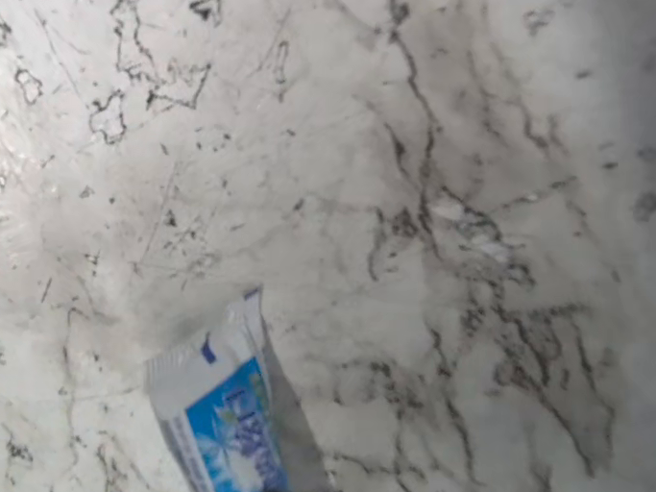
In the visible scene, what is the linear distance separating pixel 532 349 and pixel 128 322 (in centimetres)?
7.9

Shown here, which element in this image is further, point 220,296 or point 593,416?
point 593,416

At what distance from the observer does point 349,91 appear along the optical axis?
0.389 ft

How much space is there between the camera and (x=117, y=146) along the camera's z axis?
4.52 inches

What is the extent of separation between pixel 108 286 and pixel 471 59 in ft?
0.254

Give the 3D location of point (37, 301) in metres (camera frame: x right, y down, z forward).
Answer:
(-0.060, 0.011, 0.125)

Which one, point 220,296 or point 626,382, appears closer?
point 220,296

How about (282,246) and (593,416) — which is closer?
(282,246)

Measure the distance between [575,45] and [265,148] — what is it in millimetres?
52

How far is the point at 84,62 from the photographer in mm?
107

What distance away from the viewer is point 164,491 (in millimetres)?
151

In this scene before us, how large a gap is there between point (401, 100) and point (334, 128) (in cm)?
1.2

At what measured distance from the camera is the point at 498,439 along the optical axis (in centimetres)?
15.6

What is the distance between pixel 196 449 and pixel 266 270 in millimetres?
34

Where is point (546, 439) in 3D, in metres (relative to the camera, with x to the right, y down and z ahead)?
(0.040, 0.035, 0.157)

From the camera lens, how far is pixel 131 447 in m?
0.144

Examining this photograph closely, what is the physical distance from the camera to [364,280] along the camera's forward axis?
0.444 feet

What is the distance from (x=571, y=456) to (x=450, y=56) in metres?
0.084

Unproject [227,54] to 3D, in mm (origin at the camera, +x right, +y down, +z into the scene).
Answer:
(-18, -31, 112)

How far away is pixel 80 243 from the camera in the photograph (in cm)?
12.2

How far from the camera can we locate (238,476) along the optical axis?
127 millimetres
